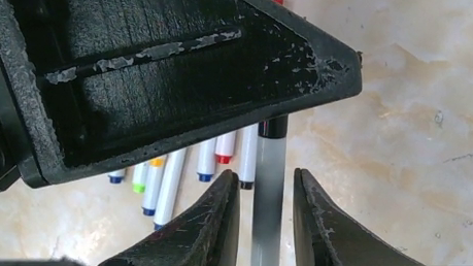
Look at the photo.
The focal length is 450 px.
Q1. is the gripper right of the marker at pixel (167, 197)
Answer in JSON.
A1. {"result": true}

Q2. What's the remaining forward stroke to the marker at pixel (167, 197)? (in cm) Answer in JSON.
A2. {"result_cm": 5.2}

